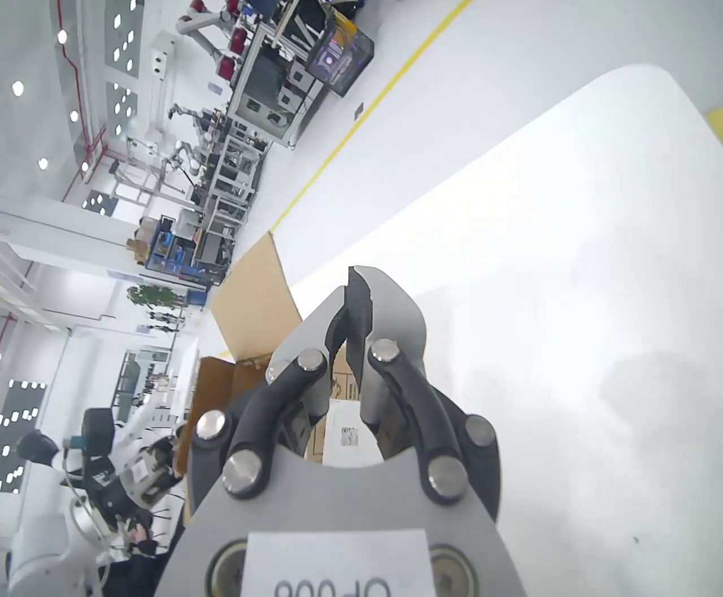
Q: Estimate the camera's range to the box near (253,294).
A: Approximately 0.32m
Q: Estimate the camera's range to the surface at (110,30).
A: Approximately 4.60m
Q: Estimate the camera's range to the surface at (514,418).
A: Approximately 0.24m
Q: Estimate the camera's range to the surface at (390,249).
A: Approximately 0.45m
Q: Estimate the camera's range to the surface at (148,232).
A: Approximately 5.32m
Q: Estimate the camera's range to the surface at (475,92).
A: Approximately 1.19m
